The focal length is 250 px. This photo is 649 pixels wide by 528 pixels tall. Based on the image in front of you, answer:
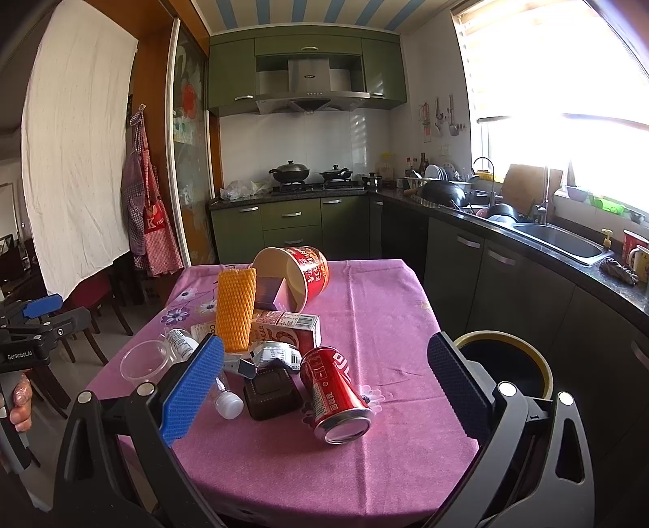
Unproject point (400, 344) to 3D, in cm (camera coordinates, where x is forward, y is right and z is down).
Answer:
(36.7, 12.3, 12.1)

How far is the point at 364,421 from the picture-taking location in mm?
207

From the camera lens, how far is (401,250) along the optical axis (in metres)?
1.498

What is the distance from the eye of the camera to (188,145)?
138.8 centimetres

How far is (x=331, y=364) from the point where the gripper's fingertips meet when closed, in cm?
14.5

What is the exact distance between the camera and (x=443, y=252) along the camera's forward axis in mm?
1050

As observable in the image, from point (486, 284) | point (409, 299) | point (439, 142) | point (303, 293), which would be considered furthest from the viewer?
point (439, 142)

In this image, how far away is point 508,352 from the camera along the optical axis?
0.395 m

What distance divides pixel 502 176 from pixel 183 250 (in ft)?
6.428

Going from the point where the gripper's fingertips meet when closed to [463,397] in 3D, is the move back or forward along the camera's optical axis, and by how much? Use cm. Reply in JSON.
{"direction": "back", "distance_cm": 5.8}

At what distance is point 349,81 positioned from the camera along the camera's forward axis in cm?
200.3

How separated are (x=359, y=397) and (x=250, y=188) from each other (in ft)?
7.024

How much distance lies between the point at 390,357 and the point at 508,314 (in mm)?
610

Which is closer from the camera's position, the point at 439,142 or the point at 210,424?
the point at 210,424

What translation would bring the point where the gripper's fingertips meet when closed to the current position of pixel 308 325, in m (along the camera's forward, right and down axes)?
(0.222, -0.021, 0.046)

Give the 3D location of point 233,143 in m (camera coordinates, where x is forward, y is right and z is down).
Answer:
(2.095, -0.861, -1.191)

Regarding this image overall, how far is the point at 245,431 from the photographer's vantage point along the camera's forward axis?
0.768 feet

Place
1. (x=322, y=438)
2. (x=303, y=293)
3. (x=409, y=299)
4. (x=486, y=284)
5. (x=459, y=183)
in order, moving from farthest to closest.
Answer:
(x=459, y=183), (x=486, y=284), (x=409, y=299), (x=303, y=293), (x=322, y=438)

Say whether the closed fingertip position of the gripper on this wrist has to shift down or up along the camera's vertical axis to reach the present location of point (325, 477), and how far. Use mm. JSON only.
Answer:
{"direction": "down", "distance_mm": 169}

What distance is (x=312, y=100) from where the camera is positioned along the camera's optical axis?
177.6cm

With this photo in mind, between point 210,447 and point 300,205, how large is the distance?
183.5cm

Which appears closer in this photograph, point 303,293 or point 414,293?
point 303,293

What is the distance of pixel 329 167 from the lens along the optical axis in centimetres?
230.3

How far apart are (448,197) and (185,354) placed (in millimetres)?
1286

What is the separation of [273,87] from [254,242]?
151.5cm

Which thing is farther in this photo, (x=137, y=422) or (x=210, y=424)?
(x=210, y=424)

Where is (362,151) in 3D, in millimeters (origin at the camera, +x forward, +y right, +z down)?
(2301, 406, -1162)
